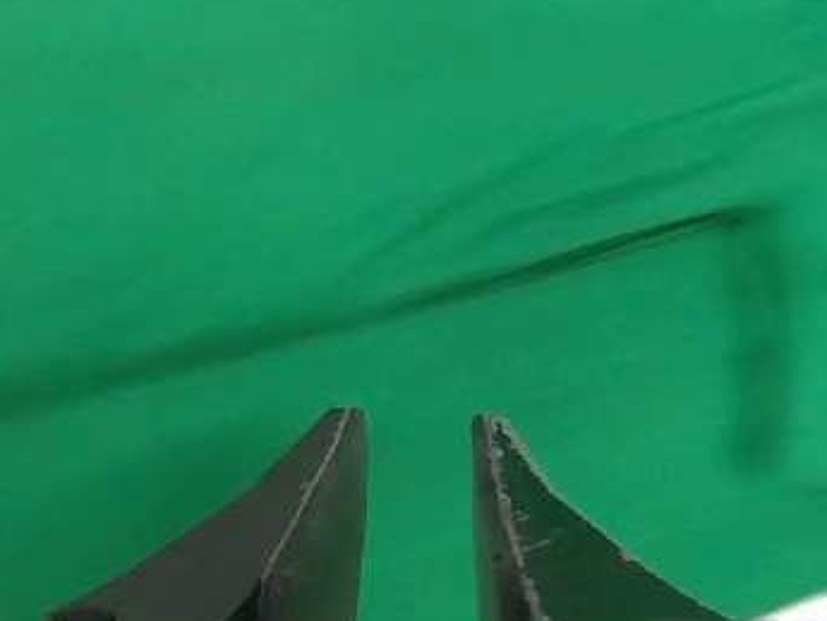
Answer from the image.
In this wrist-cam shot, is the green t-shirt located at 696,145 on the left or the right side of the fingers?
right
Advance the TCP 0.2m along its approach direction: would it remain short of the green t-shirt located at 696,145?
no
